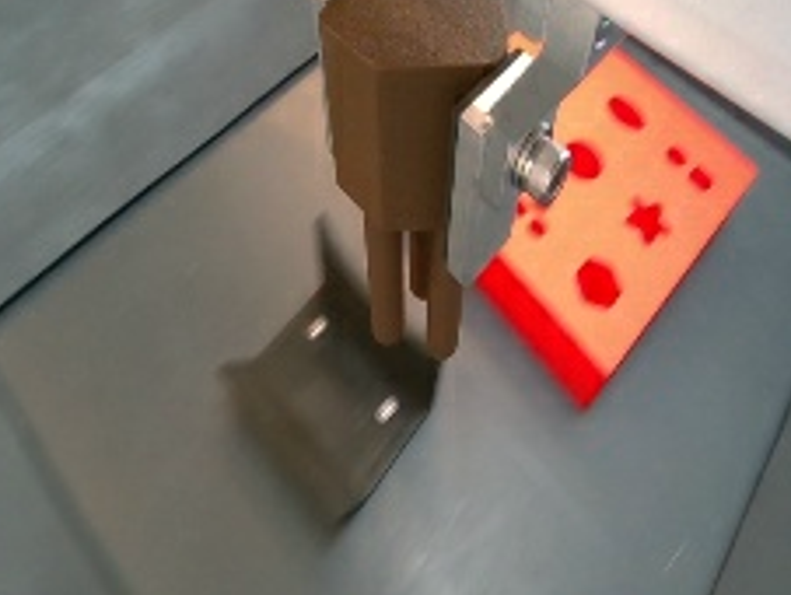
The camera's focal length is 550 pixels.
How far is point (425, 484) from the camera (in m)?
0.403
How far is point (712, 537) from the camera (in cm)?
39.7
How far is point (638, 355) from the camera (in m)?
0.456
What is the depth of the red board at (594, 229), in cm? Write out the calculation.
True size ≈ 23.6 cm
Edge pixels: (522, 330), (685, 106)
Size in pixels = √((685 − 522)² + (330 − 106)²) = 277 px
Depth = focal length × true size ÷ size in pixels = 550 × 23.6 ÷ 277 = 46.9 cm
